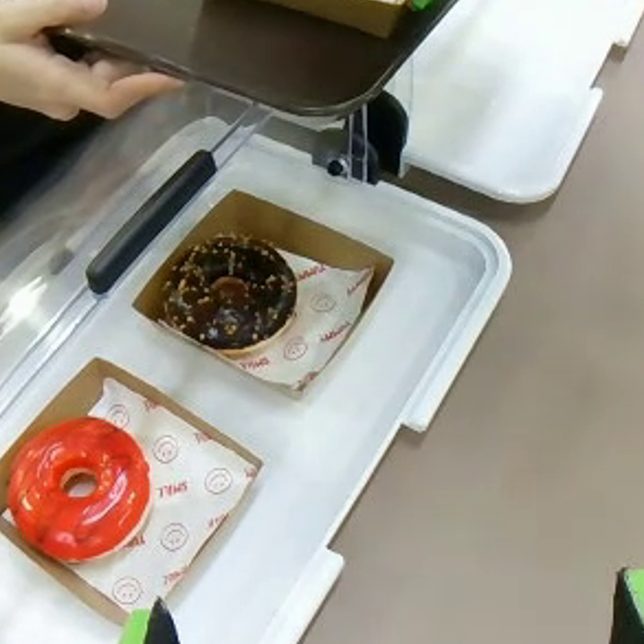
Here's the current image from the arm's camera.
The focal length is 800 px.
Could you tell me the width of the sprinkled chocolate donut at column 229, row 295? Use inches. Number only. 3.7
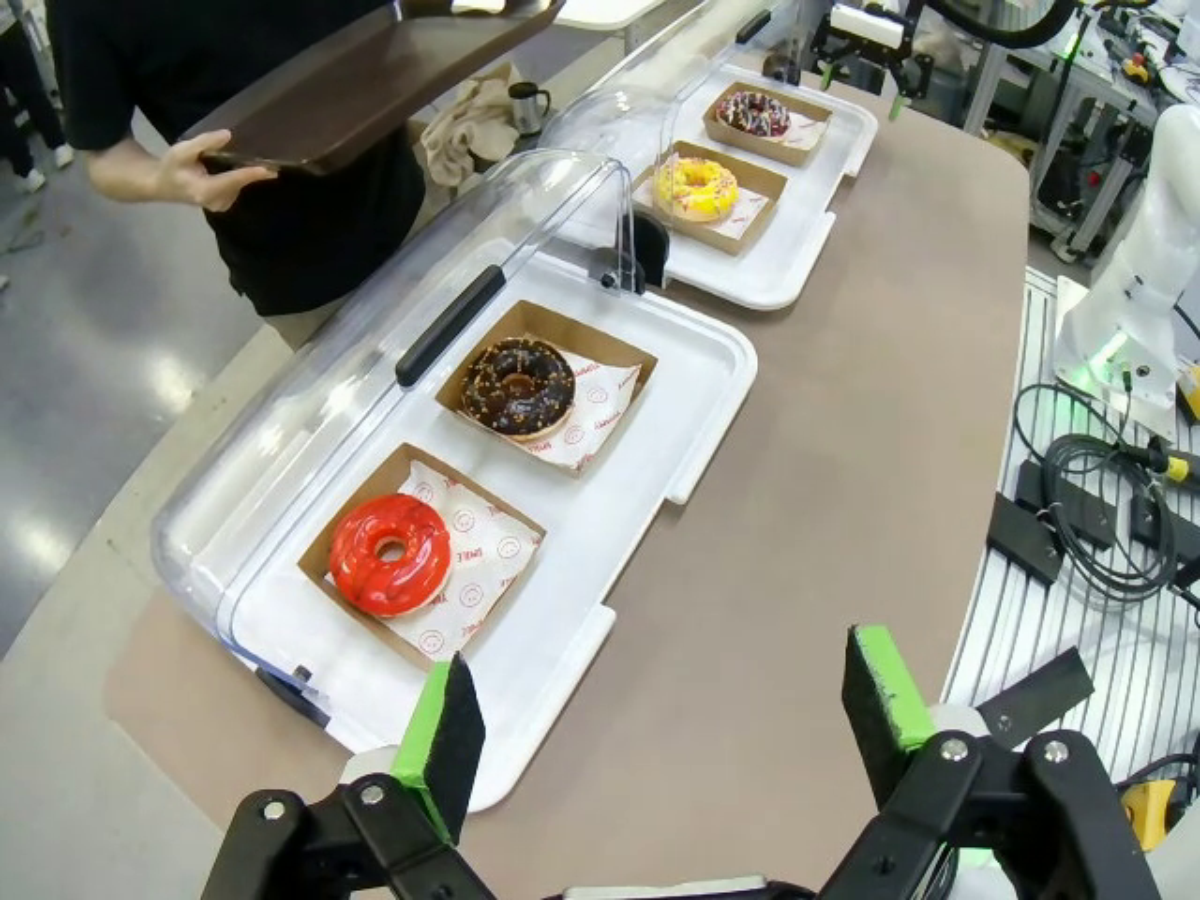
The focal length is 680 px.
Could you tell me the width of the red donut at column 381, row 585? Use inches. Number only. 3.4
